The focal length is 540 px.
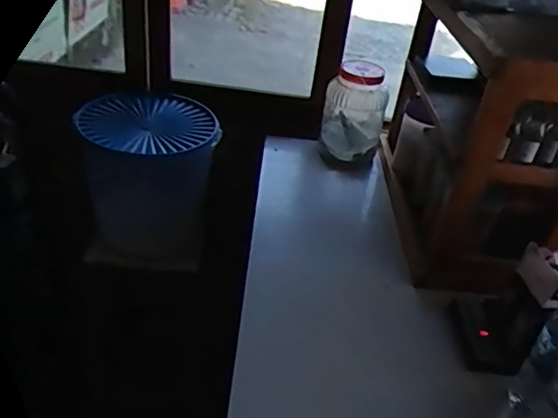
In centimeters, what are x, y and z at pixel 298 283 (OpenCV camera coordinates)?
(3.8, 14.3, 104.5)

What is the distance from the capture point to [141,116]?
130.1cm

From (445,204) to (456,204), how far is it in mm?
53

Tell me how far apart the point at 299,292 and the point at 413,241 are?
10.29 inches

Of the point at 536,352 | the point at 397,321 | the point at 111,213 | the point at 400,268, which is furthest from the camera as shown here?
the point at 111,213

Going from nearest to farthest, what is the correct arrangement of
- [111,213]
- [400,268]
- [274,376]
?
[274,376]
[400,268]
[111,213]

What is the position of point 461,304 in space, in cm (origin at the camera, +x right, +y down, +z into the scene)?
(32.6, 17.1, 96.5)

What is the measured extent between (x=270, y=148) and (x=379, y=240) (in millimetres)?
400

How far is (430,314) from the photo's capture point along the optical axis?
0.974 m

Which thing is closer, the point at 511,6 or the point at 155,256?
the point at 511,6

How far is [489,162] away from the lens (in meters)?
0.901

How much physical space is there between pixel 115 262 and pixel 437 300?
0.746 meters

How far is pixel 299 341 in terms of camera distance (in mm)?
922

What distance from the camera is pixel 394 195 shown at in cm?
133.2

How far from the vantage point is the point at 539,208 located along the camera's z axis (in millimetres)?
977

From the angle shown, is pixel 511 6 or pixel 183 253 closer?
pixel 511 6

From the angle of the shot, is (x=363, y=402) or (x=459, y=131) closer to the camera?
(x=363, y=402)

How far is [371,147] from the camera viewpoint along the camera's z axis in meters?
1.340

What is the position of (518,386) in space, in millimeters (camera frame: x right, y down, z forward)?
(371, 276, 839)

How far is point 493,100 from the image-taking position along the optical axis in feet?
2.702

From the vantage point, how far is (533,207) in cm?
97.6

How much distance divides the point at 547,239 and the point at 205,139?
2.438 feet

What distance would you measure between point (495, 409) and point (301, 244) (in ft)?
1.539
